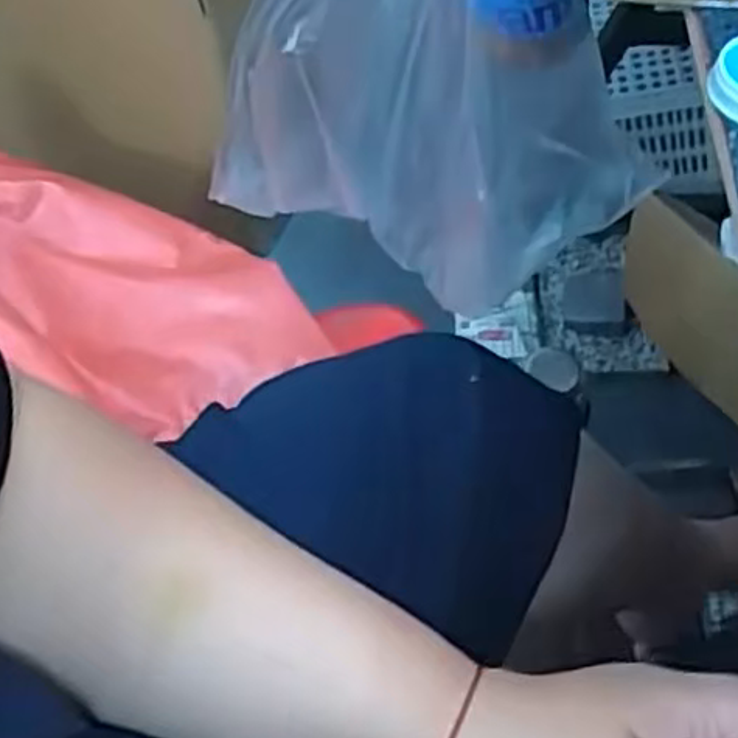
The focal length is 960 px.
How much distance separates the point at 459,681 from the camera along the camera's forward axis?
14.94 inches

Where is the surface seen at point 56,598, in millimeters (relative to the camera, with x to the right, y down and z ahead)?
(-108, 78, 395)

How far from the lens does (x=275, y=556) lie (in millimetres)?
403

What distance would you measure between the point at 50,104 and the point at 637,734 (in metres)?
1.117

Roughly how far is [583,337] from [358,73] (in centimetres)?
52.9

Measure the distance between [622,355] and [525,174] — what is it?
0.416 meters

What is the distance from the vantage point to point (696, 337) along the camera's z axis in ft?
3.319

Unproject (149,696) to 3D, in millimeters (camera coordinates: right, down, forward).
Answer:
(-75, 115, 402)

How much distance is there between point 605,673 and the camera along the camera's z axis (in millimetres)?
386

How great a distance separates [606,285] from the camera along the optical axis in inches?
47.56

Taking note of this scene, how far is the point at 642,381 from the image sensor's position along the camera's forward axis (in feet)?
3.651

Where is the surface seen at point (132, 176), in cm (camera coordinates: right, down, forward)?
(-30.7, -26.2, 132.1)

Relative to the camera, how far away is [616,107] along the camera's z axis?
1145 mm

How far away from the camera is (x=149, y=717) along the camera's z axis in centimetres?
40.6

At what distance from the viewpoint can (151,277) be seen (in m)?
1.000
